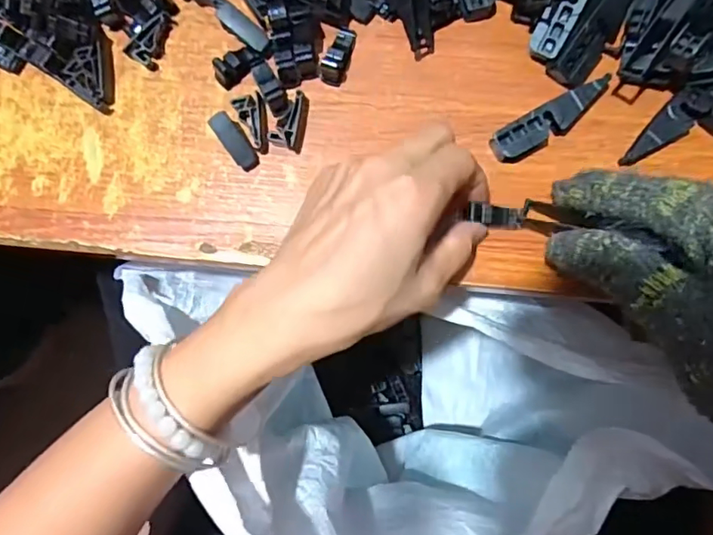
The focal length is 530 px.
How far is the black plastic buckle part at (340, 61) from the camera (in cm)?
28.1
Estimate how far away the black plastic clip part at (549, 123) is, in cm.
27.2
